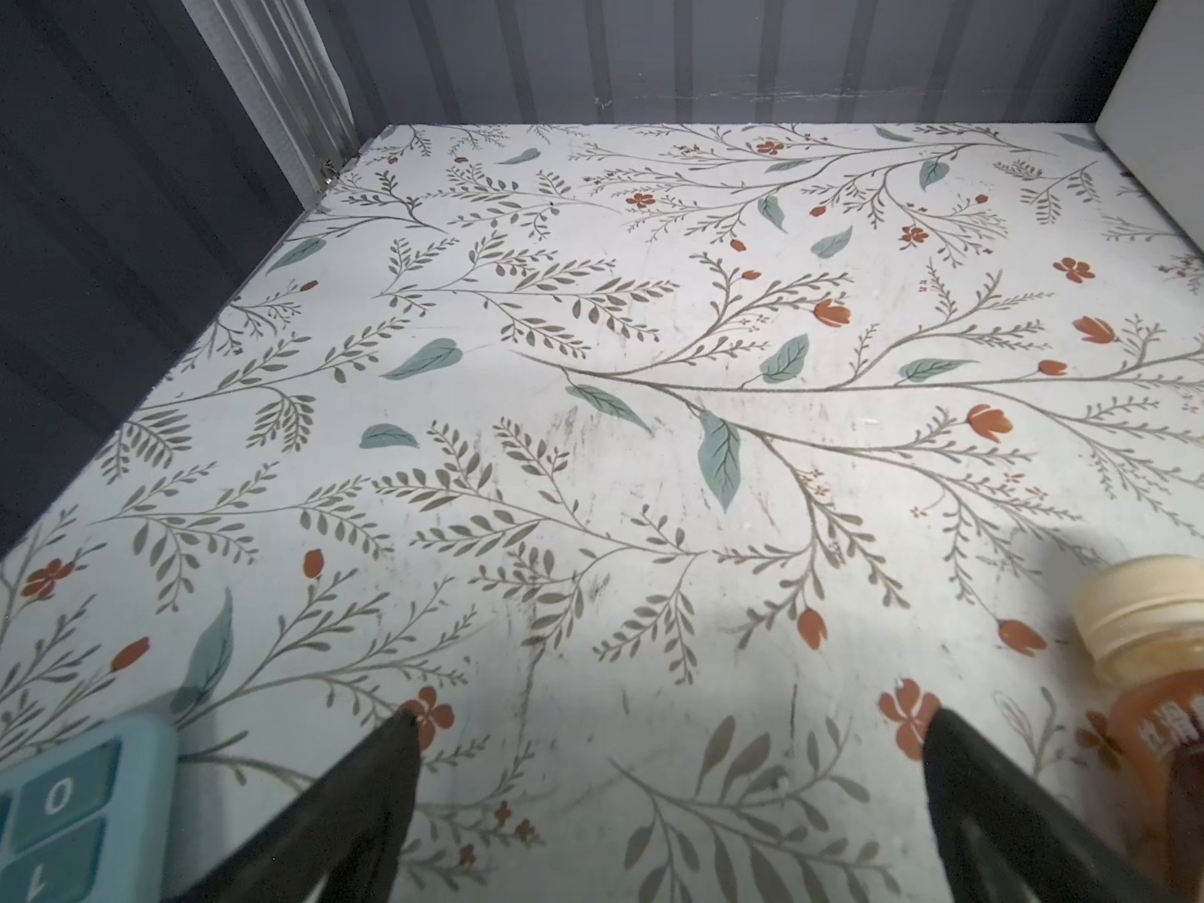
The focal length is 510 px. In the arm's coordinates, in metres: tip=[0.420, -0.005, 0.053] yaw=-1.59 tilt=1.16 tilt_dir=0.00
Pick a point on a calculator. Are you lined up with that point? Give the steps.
Calculator: pixel (98, 835)
Where the gripper would land if lowered straight down: (672, 783)
Offset right in the image ≈ -0.122 m
Offset up in the image ≈ -0.009 m
Image right, in the arm's axes = (cos(yaw), sin(yaw)) = (cos(-1.59), sin(-1.59)) = (-0.019, -1.000)
Image up, in the arm's axes = (-sin(yaw), cos(yaw)) = (1.000, -0.019)
Move = offset right × image right + offset up × image up = -0.122 × (-0.019, -1.000) + (-0.009) × (1.000, -0.019) = (-0.007, 0.122) m
New position = tip + move = (0.420, -0.005) + (-0.007, 0.122) = (0.413, 0.117) m
Length of the move = √((-0.007)² + 0.122²) = 0.122 m
Lined up (within 0.02 m)? 0.122 ≥ 0.02, so no
